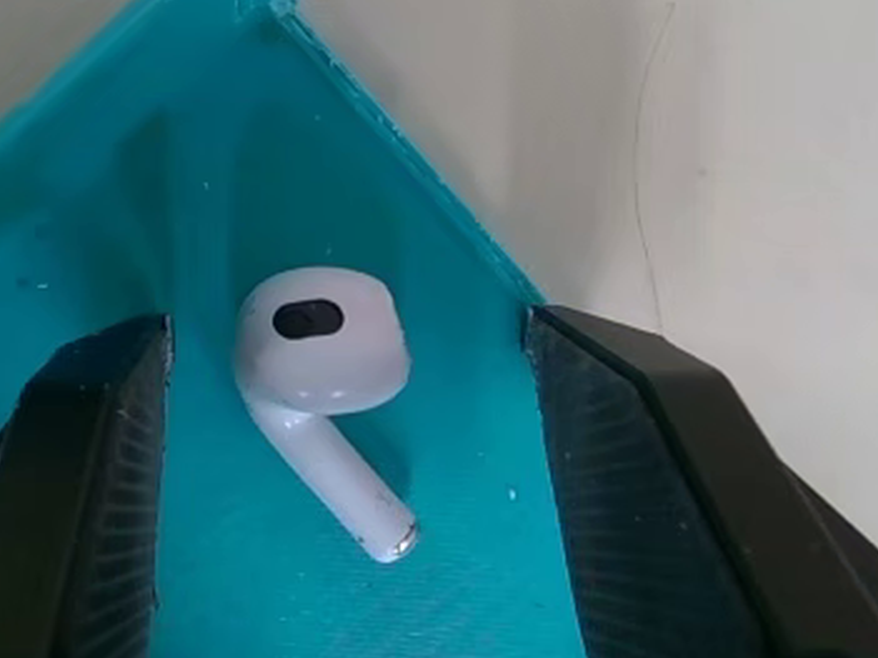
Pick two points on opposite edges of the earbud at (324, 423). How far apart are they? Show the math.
Real size ≈ 2.4 cm
Edge pixels: (318, 268), (328, 508)
Size in the image = √((328 - 318)² + (508 - 268)²) = 240 px
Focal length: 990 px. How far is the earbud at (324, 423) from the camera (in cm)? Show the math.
Distance from the camera = focal length × real size / size in the image = 990 × 2.4 / 240 = 9.9 cm
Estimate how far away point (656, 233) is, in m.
0.112
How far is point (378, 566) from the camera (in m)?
0.108
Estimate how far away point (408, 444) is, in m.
0.107
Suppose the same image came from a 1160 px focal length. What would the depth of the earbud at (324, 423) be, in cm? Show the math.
Distance from the camera = focal length × real size / size in the image = 1160 × 2.4 / 240 = 11.6 cm
